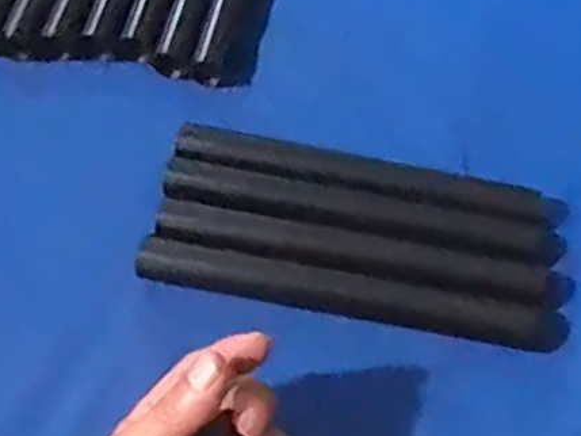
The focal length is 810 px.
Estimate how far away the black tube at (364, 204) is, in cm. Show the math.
Opposite edges: (163, 175), (564, 248)
Actual size ~ 23.6 cm
Size in pixels = sqrt((564 - 163)**2 + (248 - 175)**2) = 408 px
Depth = focal length * actual size / size in pixels = 810 * 23.6 / 408 = 46.9 cm
